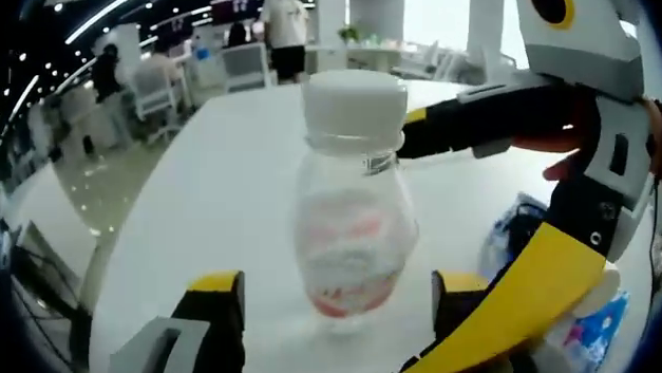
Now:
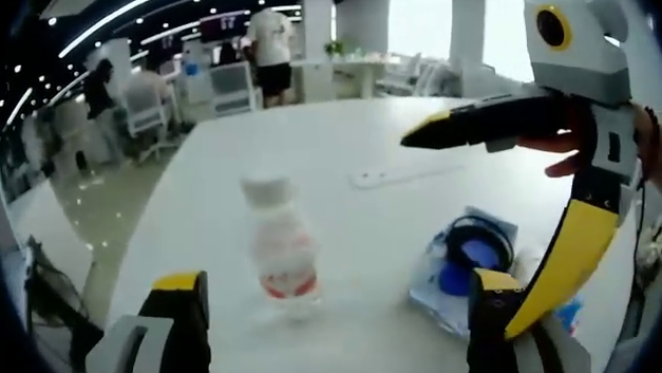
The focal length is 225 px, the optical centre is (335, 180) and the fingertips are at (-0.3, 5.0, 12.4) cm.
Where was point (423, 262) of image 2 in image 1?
[488, 255]
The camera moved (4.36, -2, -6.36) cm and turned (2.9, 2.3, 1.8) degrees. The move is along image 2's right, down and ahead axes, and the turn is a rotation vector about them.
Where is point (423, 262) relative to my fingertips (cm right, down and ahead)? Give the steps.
Same point in image 1: (488, 255)
Lens distortion: too large to triangulate
Depth by eye ~ 26.5 cm
Right of the camera ~ 11.6 cm
Down from the camera ~ 10.8 cm
From the fingertips = (right, down, depth) - fingertips = (11.6, 10.8, 26.5) - (-0.3, 5.0, 12.4) = (11.9, 5.8, 14.1) cm
Between the fingers? no
